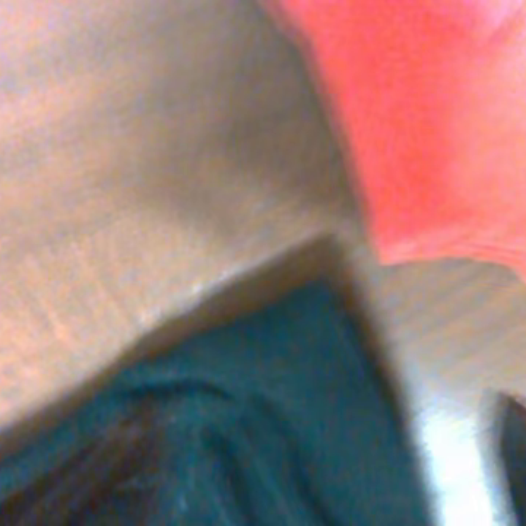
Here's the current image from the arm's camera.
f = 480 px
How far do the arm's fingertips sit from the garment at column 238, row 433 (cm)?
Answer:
7.6 cm
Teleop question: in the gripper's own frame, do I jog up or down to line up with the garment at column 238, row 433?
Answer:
down
